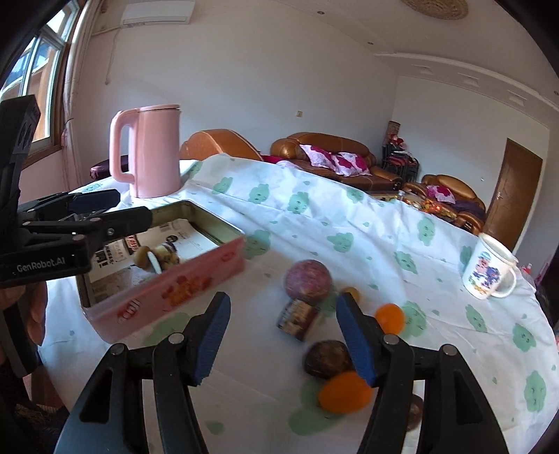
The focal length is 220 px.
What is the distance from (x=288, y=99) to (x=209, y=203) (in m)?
2.734

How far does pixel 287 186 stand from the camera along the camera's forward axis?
46.4 centimetres

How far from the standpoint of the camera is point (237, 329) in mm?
185

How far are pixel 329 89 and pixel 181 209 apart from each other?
3352 millimetres

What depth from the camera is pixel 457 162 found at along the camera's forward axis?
2.786 metres

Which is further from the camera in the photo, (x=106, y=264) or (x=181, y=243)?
(x=181, y=243)

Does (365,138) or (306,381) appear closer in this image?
(306,381)

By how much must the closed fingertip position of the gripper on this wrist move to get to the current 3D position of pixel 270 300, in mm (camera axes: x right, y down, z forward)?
(-14, 28, 96)

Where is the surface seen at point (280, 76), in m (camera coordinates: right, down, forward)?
(-0.027, -2.118, 2.176)

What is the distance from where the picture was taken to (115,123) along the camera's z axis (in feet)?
0.928

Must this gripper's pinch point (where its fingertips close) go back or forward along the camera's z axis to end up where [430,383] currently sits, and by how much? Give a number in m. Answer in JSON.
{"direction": "back", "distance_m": 0.076}

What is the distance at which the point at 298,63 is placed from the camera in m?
2.170

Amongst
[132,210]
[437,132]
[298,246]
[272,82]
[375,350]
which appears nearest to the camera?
[375,350]

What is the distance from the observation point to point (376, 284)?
27.0 cm

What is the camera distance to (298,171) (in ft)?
1.585

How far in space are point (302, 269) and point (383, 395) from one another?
16.7 centimetres

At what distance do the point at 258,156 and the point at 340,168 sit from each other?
1572 millimetres

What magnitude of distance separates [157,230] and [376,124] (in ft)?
14.498

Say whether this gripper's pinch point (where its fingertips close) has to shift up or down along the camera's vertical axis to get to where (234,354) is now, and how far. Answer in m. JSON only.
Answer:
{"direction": "down", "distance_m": 0.061}

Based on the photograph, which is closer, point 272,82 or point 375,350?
point 375,350

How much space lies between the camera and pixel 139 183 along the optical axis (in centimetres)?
39.5

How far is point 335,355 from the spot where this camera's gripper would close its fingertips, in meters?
0.073

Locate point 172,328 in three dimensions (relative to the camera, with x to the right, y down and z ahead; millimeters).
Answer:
(-103, 82, 171)

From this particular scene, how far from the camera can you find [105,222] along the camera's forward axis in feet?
0.318

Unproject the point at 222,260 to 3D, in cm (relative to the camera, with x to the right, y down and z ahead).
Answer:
(-6.4, 2.1, 22.3)

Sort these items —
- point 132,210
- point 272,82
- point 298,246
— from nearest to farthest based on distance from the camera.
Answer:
point 132,210, point 298,246, point 272,82

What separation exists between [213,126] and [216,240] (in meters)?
2.344
